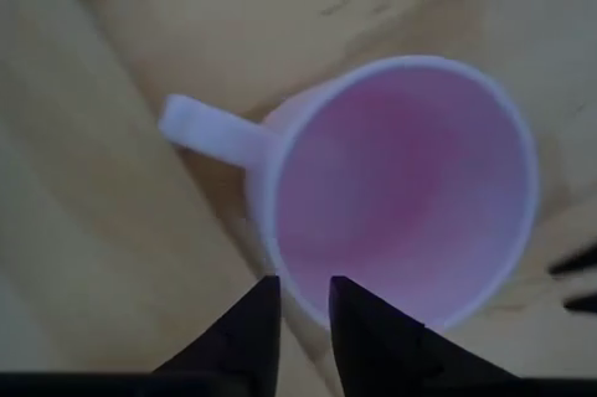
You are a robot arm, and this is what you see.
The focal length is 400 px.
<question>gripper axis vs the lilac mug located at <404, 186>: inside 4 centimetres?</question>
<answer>No</answer>
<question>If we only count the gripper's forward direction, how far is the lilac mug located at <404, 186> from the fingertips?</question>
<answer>8.4 centimetres from the fingertips.</answer>
